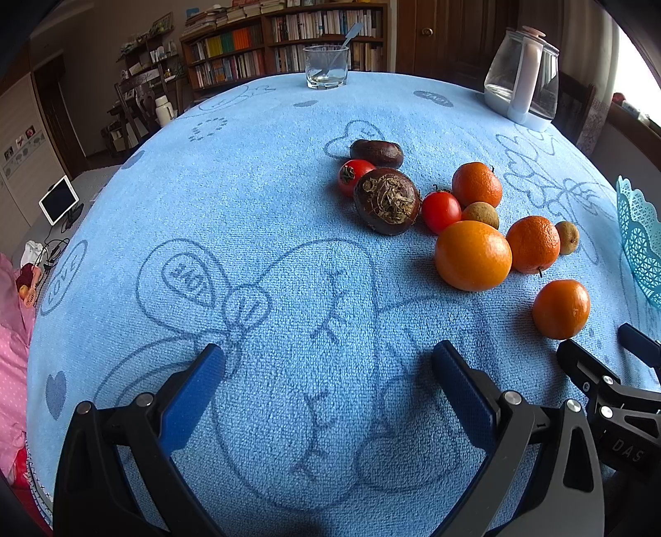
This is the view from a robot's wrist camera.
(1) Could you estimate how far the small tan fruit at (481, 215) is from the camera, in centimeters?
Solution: 13.2 cm
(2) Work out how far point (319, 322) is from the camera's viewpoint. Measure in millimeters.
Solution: 117 mm
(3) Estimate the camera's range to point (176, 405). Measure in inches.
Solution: 2.5 in
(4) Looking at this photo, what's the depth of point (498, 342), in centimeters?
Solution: 10.6 cm
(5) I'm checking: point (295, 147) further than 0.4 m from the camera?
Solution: nope
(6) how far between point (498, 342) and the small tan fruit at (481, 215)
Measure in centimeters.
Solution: 7.6 cm
